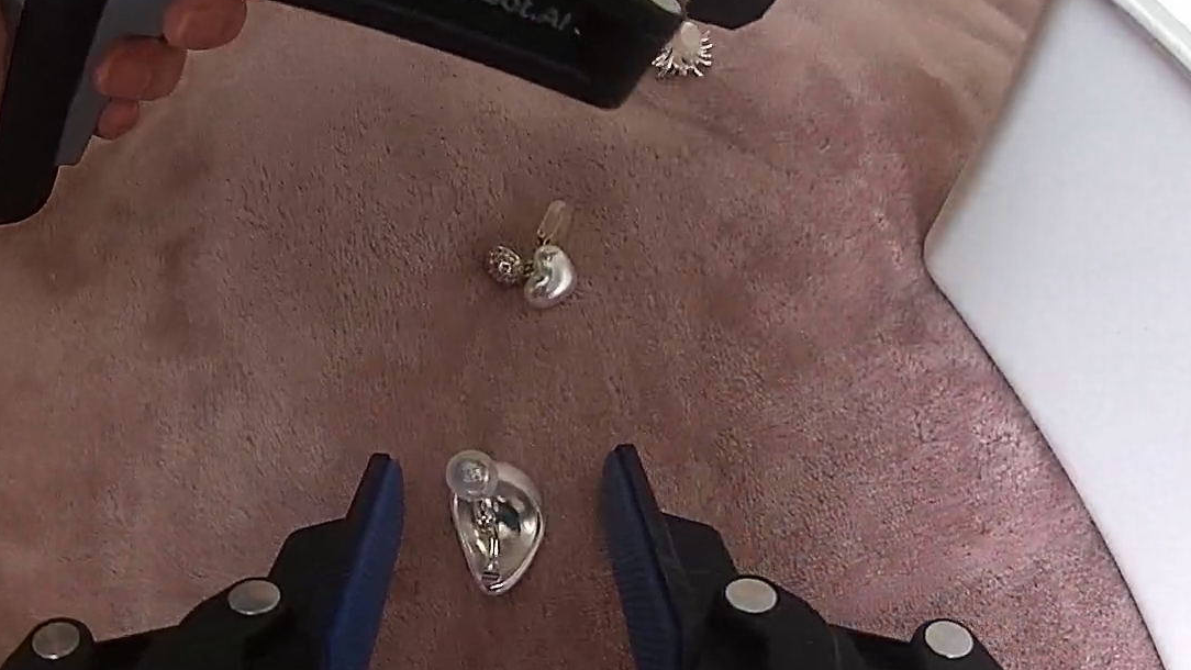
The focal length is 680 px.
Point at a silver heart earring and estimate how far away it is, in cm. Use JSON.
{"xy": [498, 533], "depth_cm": 12.5}
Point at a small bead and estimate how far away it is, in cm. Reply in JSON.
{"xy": [534, 268], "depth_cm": 14.9}
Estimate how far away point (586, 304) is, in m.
0.148
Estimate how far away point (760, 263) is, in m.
0.150
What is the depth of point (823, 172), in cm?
16.3
